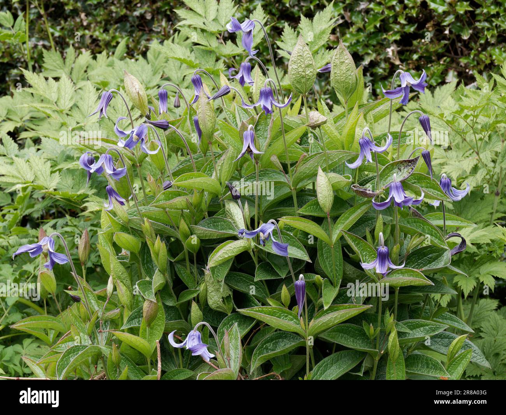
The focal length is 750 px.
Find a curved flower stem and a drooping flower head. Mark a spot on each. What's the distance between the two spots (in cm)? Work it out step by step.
Curved flower stem: pixel (74, 272), depth ≈ 97.1 cm
Drooping flower head: pixel (44, 249), depth ≈ 95.9 cm
Difference in the image plane ≈ 4.7 cm
Depth difference = 97.1 - 95.9 = 1.2 cm
Distance = sqrt(difference in the image plane^2 + depth difference^2) = sqrt(4.7^2 + 1.2^2) = 4.9 cm
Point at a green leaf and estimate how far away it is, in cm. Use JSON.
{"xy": [334, 316], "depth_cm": 87.3}
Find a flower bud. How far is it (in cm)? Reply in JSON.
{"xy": [84, 246], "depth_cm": 104.2}
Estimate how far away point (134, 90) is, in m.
0.973
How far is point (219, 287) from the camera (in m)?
0.934
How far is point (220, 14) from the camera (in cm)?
135.9
